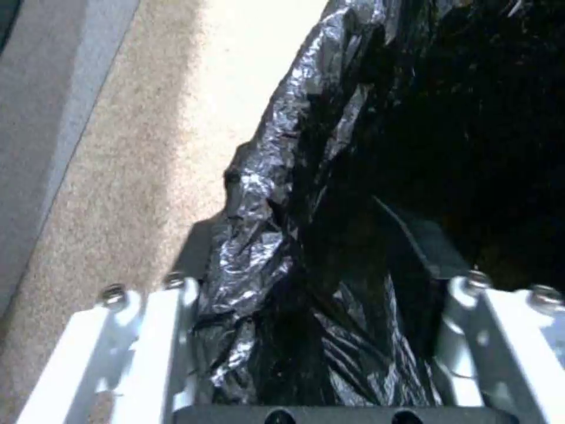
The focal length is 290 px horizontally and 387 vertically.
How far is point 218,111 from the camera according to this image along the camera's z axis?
0.394m

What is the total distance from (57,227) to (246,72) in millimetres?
286

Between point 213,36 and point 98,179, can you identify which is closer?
point 98,179

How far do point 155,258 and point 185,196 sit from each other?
2.66 inches

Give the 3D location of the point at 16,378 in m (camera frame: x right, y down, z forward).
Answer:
(-0.298, 0.137, 0.319)

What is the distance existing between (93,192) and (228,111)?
0.190 m

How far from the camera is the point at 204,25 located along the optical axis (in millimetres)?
425

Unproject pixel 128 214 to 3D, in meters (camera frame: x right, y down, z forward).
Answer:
(-0.196, 0.000, 0.361)

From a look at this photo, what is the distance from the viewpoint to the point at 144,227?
357mm

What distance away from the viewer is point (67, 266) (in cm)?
34.6

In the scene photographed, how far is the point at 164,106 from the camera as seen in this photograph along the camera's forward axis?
0.395m

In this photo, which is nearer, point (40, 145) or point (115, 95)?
point (40, 145)

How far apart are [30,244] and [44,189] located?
5.2 centimetres

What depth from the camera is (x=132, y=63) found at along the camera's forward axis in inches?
16.09

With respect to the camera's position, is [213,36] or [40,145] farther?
[213,36]

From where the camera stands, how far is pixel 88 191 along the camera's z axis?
36.6 cm

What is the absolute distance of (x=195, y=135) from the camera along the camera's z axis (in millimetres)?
385

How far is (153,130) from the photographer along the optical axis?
387 millimetres

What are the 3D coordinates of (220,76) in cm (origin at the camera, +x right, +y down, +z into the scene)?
(-9.0, -14.5, 40.6)

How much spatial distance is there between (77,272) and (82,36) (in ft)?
0.727

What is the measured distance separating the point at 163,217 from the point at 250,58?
0.675 ft
